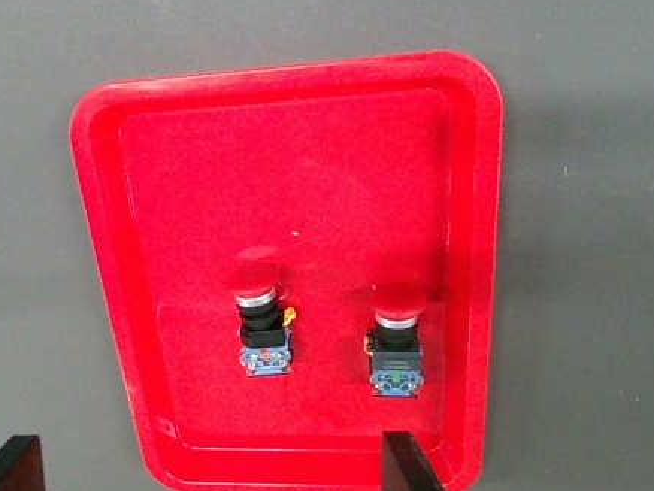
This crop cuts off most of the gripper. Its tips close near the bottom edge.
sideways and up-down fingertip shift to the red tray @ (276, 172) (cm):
right: 3, up: 10
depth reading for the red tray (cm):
39
